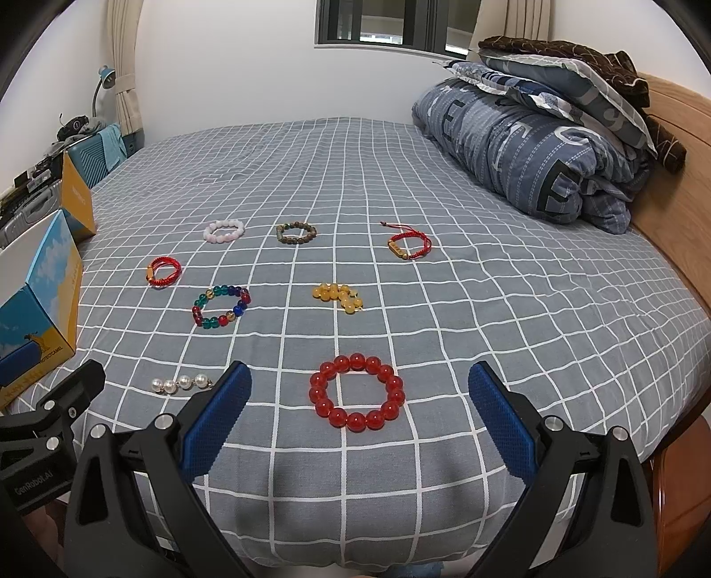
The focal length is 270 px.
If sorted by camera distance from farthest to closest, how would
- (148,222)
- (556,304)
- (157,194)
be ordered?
(157,194), (148,222), (556,304)

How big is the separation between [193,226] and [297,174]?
1.111 feet

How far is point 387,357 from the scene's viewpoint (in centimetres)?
23.4

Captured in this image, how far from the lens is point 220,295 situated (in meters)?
0.28

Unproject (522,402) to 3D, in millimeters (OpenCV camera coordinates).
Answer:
(55, 39, 77)

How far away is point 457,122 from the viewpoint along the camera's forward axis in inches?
27.41

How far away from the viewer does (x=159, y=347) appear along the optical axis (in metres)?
0.21

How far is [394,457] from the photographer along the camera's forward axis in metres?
0.16

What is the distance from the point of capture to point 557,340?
0.791ft

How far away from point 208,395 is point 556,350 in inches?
11.84

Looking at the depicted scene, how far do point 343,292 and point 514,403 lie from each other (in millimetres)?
228

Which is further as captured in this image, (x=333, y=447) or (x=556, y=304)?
(x=556, y=304)

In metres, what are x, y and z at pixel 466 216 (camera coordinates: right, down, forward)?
(0.188, -0.132, 0.459)

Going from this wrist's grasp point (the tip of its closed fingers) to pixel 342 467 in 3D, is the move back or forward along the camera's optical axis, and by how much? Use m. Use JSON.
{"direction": "forward", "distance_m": 0.024}

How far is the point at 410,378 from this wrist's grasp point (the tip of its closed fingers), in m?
0.10

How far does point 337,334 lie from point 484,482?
0.588ft

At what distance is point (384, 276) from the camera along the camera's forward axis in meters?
0.32

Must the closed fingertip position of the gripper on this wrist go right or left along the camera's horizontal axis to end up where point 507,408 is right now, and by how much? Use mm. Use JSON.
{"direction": "right", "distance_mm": 47}

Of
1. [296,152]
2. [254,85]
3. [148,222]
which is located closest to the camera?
[148,222]

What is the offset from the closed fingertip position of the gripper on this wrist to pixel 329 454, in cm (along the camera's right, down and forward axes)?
(-2.4, 7.5, 3.1)

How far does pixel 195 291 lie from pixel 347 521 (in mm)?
281

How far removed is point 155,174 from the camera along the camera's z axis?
71.5cm

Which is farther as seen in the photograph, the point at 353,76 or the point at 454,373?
the point at 353,76

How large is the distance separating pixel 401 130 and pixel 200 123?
0.97 meters

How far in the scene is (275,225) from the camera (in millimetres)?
406

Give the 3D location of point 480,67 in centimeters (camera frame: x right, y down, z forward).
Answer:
(37.4, -70.6, 59.5)
